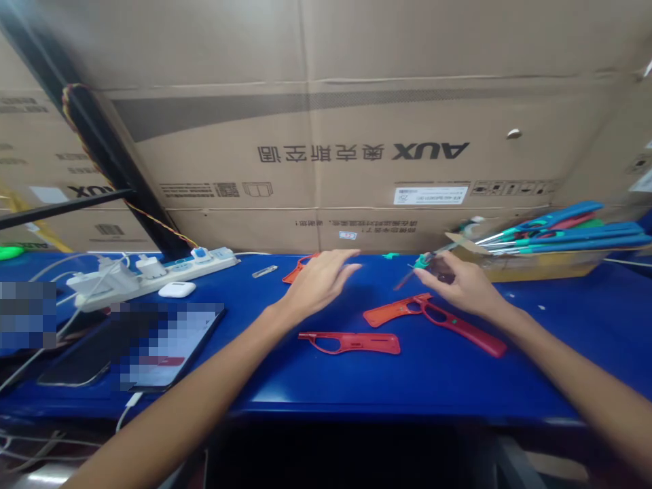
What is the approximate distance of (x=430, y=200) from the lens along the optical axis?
453 millimetres

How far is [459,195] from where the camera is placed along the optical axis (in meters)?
0.44

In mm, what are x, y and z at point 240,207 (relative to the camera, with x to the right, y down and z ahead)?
(-192, -110, 503)

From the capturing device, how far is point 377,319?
367 millimetres

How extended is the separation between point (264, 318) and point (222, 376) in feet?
0.28

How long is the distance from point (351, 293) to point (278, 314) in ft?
0.56

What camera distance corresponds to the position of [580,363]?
0.23 m

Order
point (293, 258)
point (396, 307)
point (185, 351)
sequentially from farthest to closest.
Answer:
point (293, 258) > point (396, 307) > point (185, 351)

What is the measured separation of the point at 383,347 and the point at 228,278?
16.68 inches

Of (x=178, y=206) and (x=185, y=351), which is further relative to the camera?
(x=178, y=206)

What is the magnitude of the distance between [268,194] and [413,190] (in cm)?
30.7

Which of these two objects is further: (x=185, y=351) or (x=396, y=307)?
(x=396, y=307)

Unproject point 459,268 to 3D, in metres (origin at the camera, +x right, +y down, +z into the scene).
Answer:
(0.177, 0.042, 0.278)

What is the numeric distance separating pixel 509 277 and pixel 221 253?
64.9 cm

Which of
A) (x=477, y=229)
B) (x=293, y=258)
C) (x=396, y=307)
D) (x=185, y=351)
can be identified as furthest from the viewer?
(x=293, y=258)

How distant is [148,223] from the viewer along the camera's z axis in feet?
1.72

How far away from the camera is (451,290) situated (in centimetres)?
28.0

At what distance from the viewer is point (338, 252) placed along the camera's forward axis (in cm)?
34.3

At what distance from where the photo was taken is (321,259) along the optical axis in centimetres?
33.9

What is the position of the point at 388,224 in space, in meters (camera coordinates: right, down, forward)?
(0.149, -0.063, 0.508)

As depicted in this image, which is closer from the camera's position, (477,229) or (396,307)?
(396,307)

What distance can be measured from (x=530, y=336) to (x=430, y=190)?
350 millimetres

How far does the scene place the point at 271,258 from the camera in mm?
593
